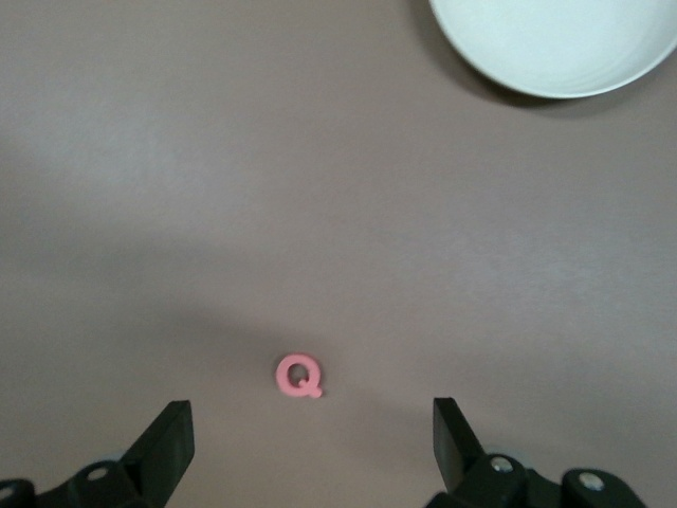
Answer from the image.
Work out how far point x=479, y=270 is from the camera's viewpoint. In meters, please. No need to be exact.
0.32 meters
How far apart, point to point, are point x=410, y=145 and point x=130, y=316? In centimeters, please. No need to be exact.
26 centimeters
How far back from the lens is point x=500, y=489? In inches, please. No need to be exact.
4 inches
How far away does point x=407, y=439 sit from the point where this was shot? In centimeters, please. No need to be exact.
32 centimeters
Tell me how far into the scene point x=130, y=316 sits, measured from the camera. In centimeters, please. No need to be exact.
32 centimeters
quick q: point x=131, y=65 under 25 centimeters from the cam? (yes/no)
no
